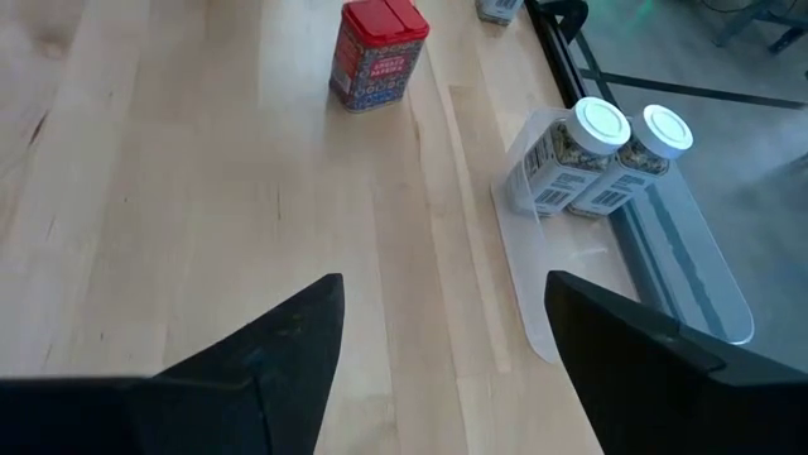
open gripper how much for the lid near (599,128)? 4.2 cm
